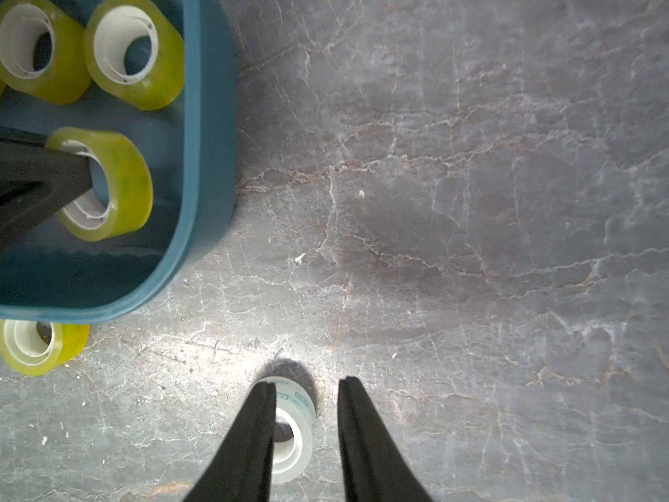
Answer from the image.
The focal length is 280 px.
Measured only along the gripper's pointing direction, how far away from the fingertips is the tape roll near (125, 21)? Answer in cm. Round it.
11 cm
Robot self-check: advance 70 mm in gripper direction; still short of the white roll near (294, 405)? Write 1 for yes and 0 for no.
0
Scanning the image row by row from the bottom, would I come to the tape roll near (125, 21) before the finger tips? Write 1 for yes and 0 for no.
0
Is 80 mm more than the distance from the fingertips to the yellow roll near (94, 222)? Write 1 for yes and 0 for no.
0
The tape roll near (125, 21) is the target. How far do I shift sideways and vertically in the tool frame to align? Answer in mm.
96 mm left; 119 mm up
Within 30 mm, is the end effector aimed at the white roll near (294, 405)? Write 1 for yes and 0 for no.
0
